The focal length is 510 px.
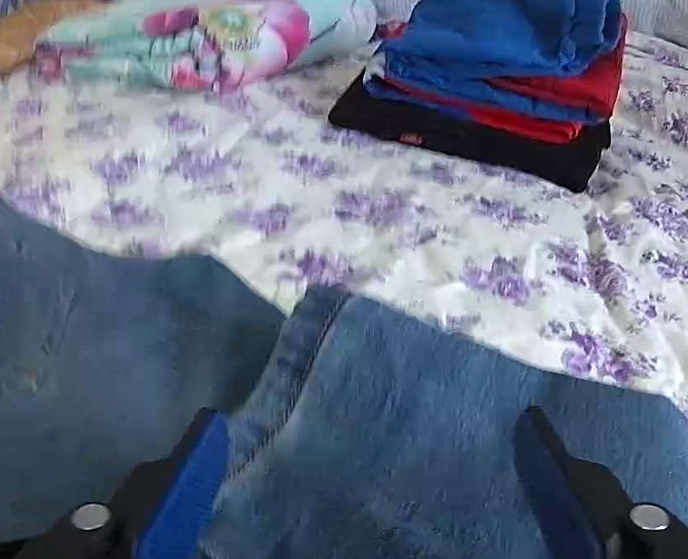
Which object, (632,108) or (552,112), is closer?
(552,112)

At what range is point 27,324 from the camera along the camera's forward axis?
20.7cm

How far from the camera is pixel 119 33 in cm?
61.5

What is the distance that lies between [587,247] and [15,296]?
37.4cm

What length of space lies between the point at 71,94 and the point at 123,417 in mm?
570

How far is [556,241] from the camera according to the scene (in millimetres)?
347

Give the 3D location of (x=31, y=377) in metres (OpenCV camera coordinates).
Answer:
(-0.128, 0.039, 0.178)

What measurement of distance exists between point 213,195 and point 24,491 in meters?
0.27

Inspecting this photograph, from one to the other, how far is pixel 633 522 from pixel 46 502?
0.16m

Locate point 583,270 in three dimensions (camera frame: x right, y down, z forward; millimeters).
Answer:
(162, -6, 321)

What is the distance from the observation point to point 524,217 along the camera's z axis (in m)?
0.37

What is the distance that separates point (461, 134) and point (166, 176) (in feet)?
0.90

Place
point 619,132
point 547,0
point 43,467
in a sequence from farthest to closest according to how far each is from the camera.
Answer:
point 619,132
point 547,0
point 43,467

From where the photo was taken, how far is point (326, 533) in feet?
0.44

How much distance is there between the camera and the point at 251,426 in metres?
0.16

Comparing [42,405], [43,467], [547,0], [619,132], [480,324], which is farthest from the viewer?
[619,132]

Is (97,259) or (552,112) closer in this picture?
(97,259)

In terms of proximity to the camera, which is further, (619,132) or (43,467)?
(619,132)

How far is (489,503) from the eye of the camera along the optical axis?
0.14 m

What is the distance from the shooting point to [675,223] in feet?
1.31

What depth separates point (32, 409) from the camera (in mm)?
162

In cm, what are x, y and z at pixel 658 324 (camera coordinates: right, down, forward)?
(19.4, 2.8, 27.4)

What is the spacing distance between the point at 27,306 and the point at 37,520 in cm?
12.4
